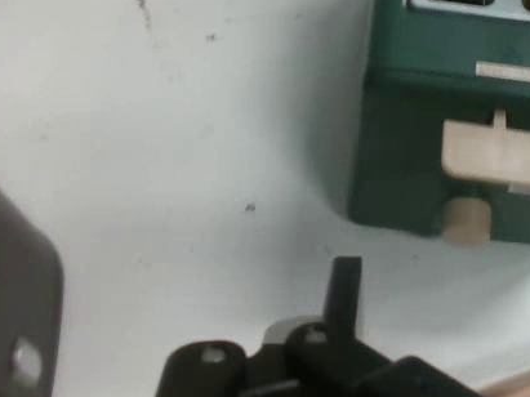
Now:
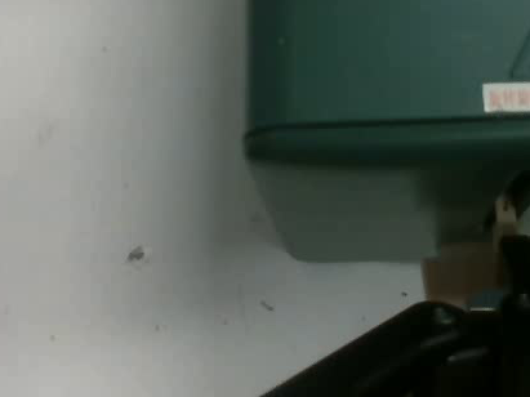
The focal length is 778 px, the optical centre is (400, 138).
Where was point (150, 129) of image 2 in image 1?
[268, 137]
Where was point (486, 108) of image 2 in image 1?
[477, 72]
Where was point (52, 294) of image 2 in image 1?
[194, 221]
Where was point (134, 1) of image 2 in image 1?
[270, 65]
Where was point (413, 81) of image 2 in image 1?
[444, 57]
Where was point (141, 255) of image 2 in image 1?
[253, 209]
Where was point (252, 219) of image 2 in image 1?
[324, 197]
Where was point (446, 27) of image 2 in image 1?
[462, 38]
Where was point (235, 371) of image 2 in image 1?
[301, 283]
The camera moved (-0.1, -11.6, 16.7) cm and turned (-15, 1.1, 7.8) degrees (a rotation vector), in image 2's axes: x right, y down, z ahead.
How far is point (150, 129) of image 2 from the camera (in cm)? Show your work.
In image 1: (268, 137)
Lens distortion: small
Without the rotation = (268, 137) rotated by (15, -1.1, -7.8) degrees = (235, -51)
Shift in y = -51 - 129 = -180 px
Pixels from centre = -51 - 138 = -189 px
Depth = (focal length * move down - pixels from centre * move ahead) / shift = (778 * (-11.6) - (-189) * 16.7) / (-180) = (-9024.8 - (-3156.3)) / (-180) = -5868.5 / (-180) = 32.6 cm
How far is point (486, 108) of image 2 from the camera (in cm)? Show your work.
In image 1: (477, 72)
Lens distortion: small
Without the rotation = (477, 72) rotated by (15, -1.1, -7.8) degrees = (441, -152)
Shift in y = -152 - 108 = -260 px
Pixels from centre = -152 - 138 = -290 px
Depth = (focal length * move down - pixels from centre * move ahead) / shift = (778 * (-11.6) - (-290) * 16.7) / (-260) = (-9024.8 - (-4843)) / (-260) = -4181.8 / (-260) = 16.1 cm
